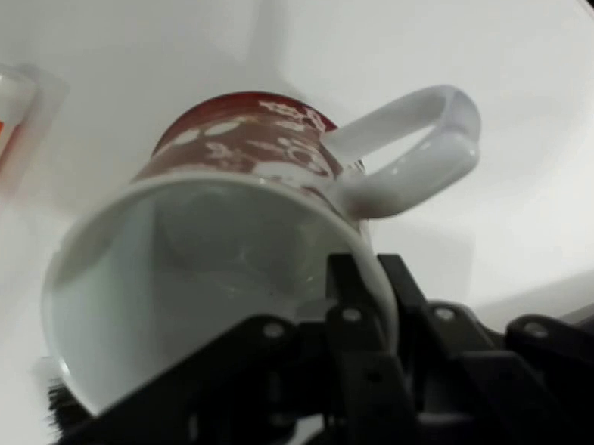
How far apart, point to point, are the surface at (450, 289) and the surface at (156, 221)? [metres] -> Around 0.132 metres.
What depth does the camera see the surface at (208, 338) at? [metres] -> 0.196 metres from the camera.
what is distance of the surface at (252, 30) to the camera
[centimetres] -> Approximately 21.6 centimetres.
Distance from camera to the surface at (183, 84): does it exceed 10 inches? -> no
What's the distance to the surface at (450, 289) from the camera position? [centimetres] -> About 25.2 centimetres from the camera.
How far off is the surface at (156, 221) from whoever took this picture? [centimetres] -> About 21.4 centimetres from the camera.
